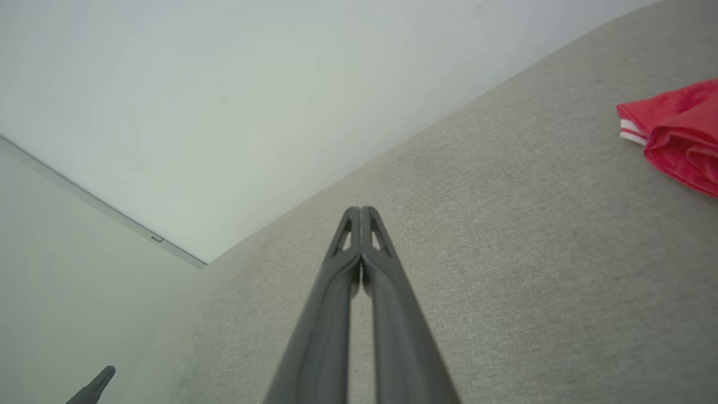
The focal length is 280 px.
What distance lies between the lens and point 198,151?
74.9cm

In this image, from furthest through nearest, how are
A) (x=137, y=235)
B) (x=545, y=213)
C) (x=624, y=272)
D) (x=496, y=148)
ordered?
(x=137, y=235) → (x=496, y=148) → (x=545, y=213) → (x=624, y=272)

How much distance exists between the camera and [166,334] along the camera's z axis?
0.550 metres

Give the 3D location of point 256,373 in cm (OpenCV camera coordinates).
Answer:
(-11.3, 19.4, 30.0)

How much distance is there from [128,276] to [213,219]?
335 millimetres

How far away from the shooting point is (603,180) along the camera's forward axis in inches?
7.89

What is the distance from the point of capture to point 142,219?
37.85 inches

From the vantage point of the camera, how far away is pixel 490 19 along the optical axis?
1.642 feet

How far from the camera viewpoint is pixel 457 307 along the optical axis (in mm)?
209

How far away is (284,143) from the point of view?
2.326ft

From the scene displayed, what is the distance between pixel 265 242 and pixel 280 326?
0.237m

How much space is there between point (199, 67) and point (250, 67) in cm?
11.9

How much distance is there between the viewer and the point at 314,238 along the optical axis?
409 millimetres

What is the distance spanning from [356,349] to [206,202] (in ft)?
2.665

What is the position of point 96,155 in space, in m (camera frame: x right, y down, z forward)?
(-0.783, -0.130, 0.789)

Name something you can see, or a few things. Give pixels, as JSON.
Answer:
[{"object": "garment", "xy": [679, 134]}]

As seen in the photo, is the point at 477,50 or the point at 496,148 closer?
the point at 496,148

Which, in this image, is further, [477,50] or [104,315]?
[104,315]
